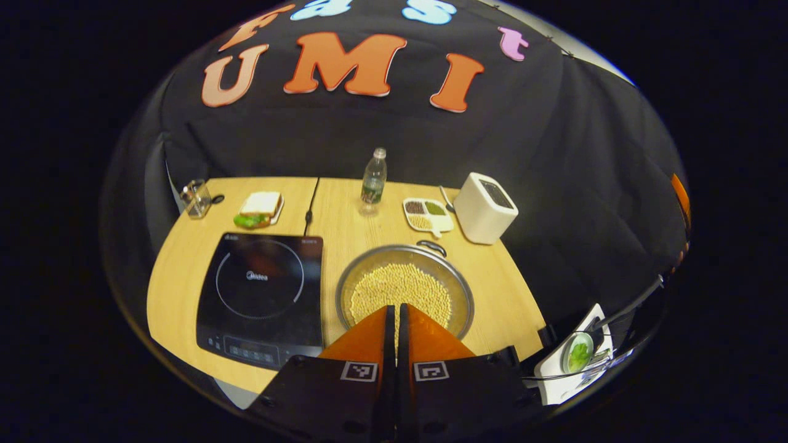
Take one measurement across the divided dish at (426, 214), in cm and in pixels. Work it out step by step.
Physical size ≈ 17.2 cm
Opposite edges: (403, 208), (453, 223)
Size in pixels = √((453 - 403)² + (223 - 208)²) = 52 px
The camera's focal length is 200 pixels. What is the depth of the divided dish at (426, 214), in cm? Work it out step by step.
Distance from the camera = focal length · physical size / size in pixels = 200 · 17.2 / 52 = 66.2 cm
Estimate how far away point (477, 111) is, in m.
0.523
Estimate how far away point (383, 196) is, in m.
0.703
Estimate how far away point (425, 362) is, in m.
0.065
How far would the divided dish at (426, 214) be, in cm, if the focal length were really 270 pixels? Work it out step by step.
Distance from the camera = focal length · physical size / size in pixels = 270 · 17.2 / 52 = 89.3 cm
